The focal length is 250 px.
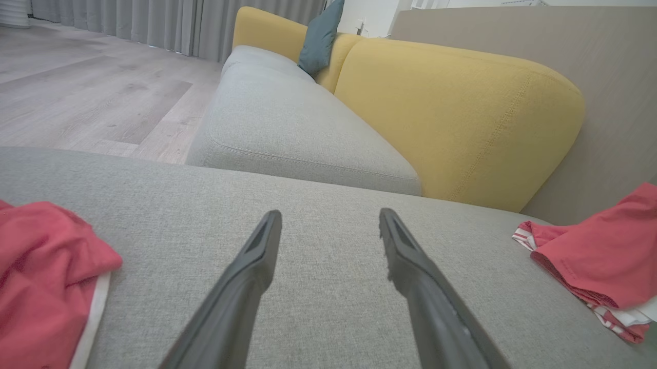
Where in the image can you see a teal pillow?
(321,35)

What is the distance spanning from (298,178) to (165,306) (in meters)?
0.384

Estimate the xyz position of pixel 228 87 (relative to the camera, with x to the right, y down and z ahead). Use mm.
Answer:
(-324, -351, 802)

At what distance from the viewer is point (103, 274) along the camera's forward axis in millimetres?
152

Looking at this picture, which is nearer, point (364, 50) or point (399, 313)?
point (399, 313)

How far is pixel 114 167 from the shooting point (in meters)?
0.274

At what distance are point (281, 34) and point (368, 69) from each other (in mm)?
1646

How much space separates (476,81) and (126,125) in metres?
1.358

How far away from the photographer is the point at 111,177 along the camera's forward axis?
252 millimetres

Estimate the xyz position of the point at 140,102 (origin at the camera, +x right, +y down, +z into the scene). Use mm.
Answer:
(-1038, -520, 1354)

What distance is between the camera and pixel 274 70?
1.270 m

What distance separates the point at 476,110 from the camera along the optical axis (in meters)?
0.595

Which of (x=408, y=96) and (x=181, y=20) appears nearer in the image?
(x=408, y=96)

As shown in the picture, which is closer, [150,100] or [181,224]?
[181,224]

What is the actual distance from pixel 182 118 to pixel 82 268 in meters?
1.433

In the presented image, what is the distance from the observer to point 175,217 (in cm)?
22.2

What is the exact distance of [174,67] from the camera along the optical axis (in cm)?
224.1

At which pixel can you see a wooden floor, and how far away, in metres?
[87,87], 1.309 metres

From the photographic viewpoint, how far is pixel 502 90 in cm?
55.5
